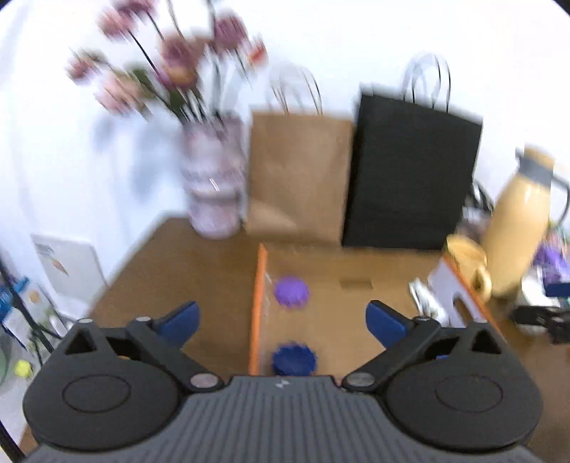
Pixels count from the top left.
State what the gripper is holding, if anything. Nothing, it looks empty
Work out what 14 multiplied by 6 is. 14 multiplied by 6 is 84.
Could you estimate how far the purple cap at (291, 291) is from the camera? about 40.7 centimetres
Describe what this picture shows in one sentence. A black two-fingered gripper is in front of a shallow open box with a few small items in it, with paper bags, a vase of flowers and a yellow jug behind.
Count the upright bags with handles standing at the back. There are two bags with handles at the back.
